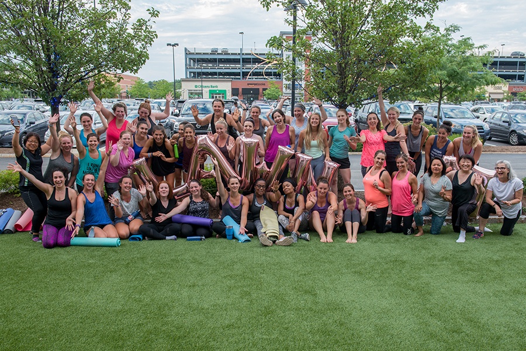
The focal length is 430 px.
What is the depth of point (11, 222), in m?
6.88
